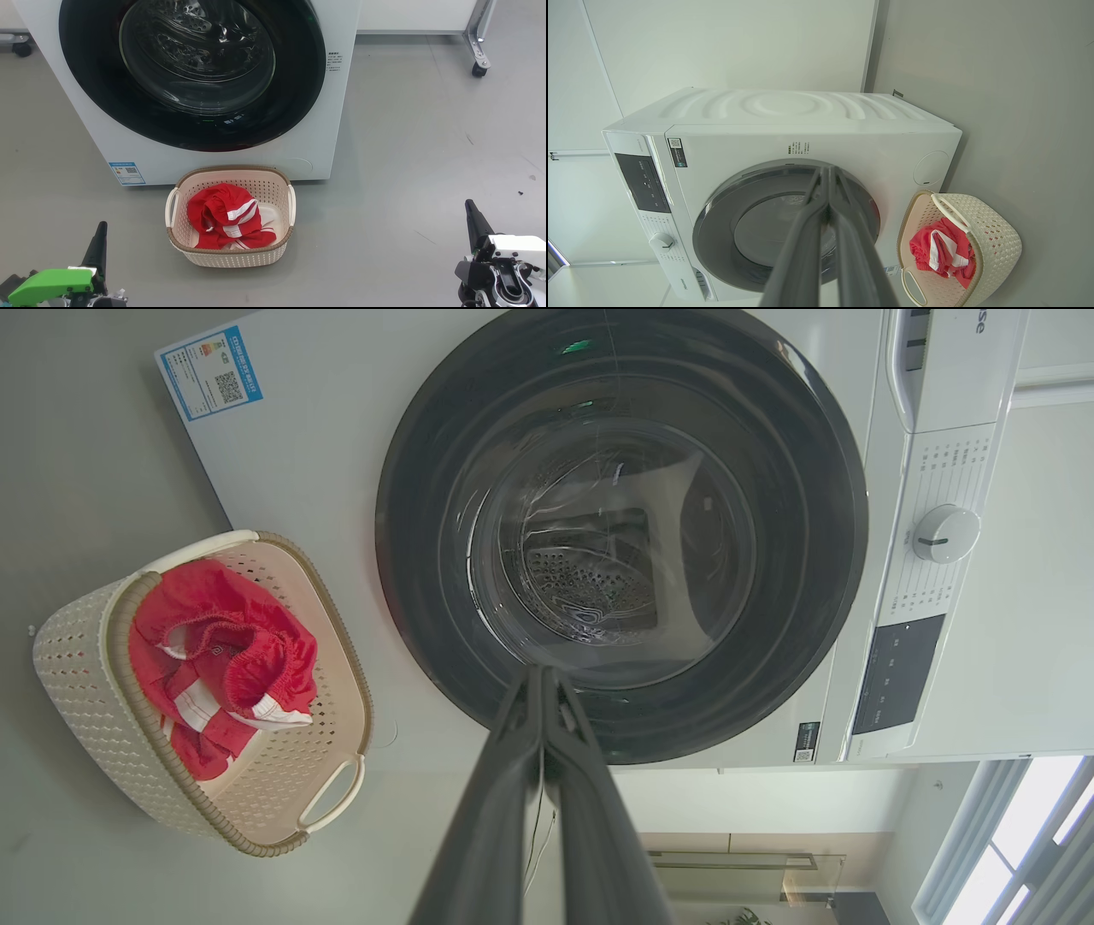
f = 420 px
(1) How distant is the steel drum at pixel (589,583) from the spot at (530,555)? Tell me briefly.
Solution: Approximately 7.4 cm.
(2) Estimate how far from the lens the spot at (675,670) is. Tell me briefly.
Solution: Somewhere near 47.1 cm.
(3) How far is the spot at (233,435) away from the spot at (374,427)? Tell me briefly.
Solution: 14.4 cm or so.
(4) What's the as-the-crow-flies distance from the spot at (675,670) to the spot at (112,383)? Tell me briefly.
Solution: 64.0 cm or so.
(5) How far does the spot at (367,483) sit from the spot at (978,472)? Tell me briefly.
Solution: About 53.3 cm, straight-line.
